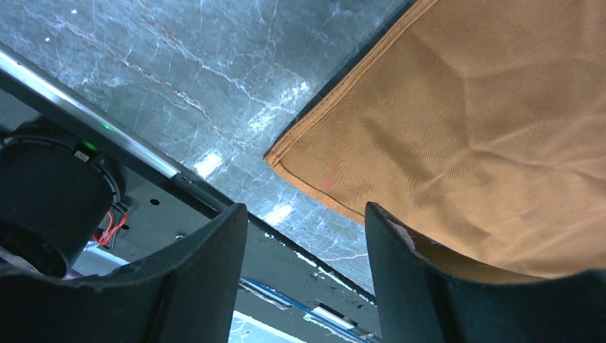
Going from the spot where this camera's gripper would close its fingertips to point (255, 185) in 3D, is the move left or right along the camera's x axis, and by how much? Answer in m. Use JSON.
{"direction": "left", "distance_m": 0.034}

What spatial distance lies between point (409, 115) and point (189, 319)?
0.15 metres

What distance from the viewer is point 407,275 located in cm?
8.3

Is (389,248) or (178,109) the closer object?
(389,248)

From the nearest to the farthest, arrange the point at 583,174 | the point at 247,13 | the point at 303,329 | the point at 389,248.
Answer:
the point at 389,248, the point at 247,13, the point at 583,174, the point at 303,329

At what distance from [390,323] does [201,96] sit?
143 millimetres

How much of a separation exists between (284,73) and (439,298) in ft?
0.43

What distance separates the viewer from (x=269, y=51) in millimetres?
154

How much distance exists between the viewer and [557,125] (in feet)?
0.60

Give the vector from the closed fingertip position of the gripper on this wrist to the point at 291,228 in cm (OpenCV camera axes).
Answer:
(-1.1, 2.5, 9.5)

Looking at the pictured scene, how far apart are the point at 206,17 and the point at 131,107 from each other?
0.07m

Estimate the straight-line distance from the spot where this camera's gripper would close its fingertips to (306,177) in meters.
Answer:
0.06

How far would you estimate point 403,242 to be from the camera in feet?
0.31

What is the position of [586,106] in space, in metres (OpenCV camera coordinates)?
(0.160, -0.038, 0.176)

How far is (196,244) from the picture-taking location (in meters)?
0.09

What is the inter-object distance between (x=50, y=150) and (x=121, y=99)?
4.8cm

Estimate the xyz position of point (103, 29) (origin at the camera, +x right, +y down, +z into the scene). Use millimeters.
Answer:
(-98, -69, 146)

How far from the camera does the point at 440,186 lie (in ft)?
0.71

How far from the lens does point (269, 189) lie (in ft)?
0.71

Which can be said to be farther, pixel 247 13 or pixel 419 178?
pixel 419 178

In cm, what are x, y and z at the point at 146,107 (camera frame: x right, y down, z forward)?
(-9.1, -3.7, 17.4)

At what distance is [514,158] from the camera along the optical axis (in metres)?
0.20

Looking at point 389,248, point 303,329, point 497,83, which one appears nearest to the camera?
point 389,248

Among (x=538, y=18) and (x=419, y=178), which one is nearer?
(x=538, y=18)

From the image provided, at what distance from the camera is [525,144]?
193 millimetres

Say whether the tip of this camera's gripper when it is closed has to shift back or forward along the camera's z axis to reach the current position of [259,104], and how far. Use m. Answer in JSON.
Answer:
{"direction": "forward", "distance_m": 0.024}

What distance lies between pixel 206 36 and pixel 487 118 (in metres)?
0.16
